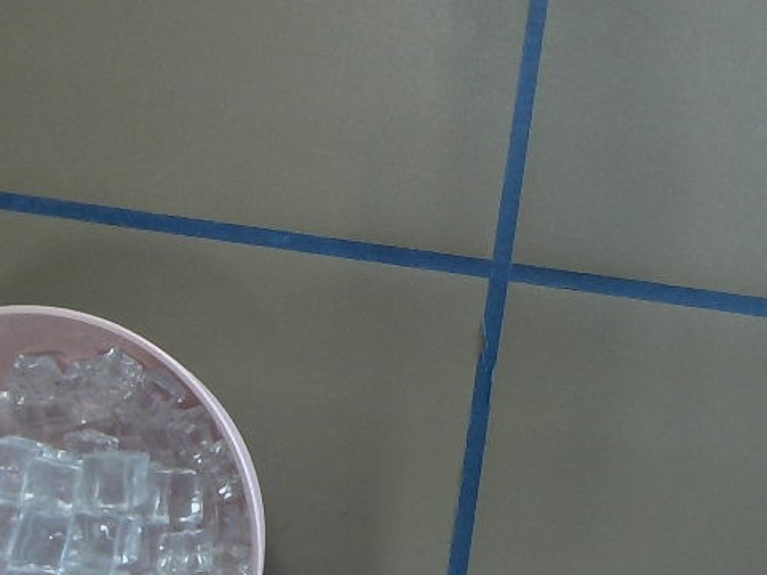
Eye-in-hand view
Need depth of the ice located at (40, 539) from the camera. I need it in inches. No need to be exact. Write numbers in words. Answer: Thirteen inches
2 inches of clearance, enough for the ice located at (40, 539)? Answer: Yes
